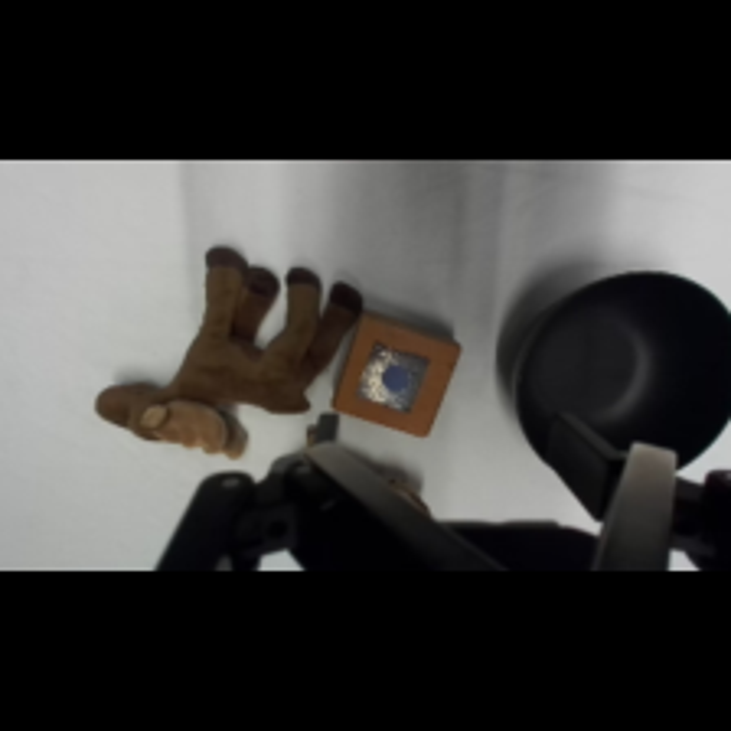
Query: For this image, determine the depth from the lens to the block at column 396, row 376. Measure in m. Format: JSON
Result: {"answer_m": 0.34}
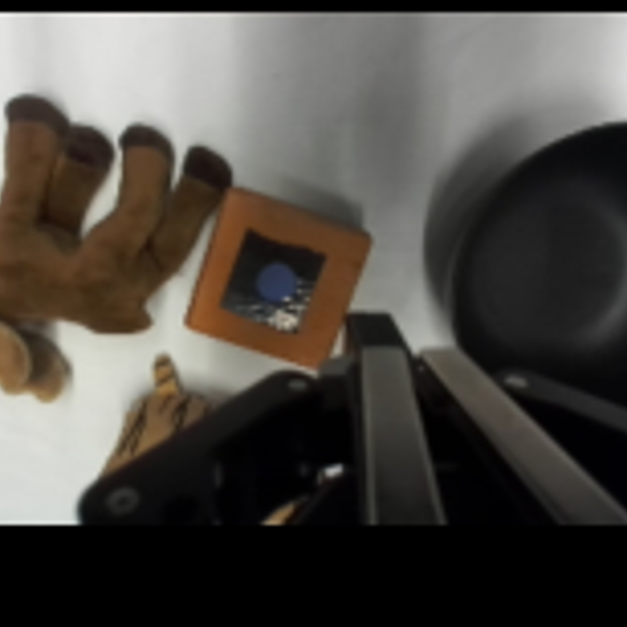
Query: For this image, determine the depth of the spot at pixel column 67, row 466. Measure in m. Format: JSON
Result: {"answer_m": 0.36}
